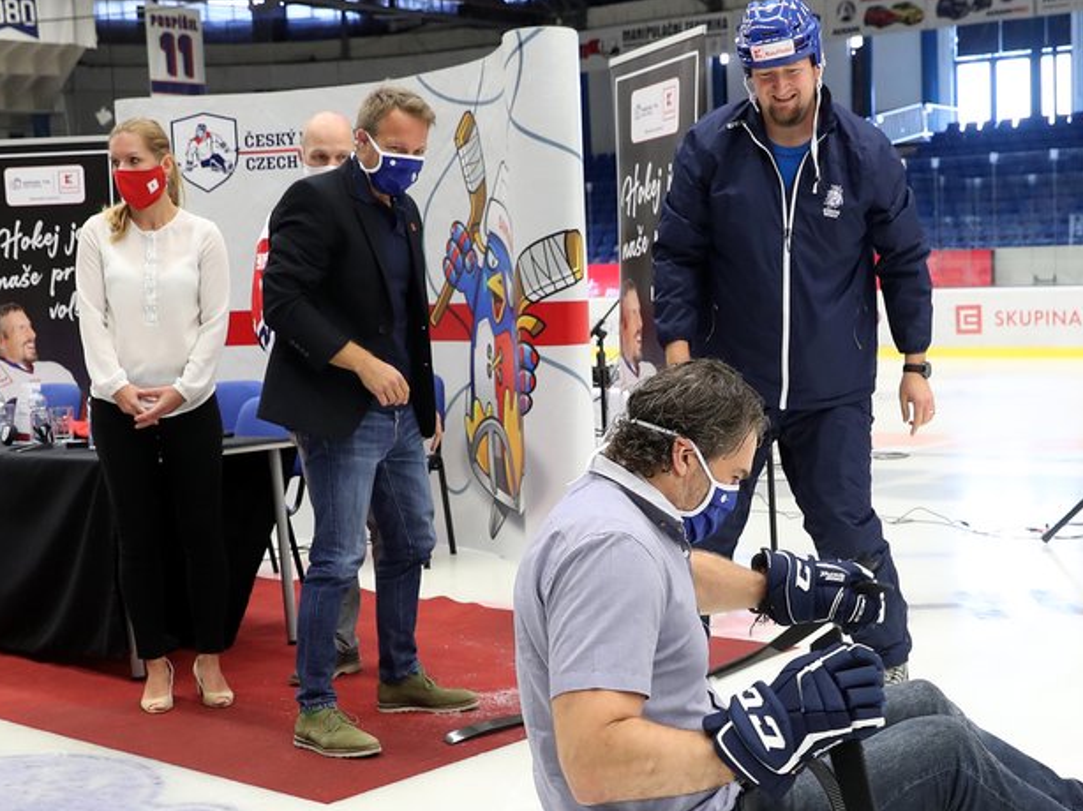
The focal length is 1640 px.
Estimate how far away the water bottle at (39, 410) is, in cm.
463.7
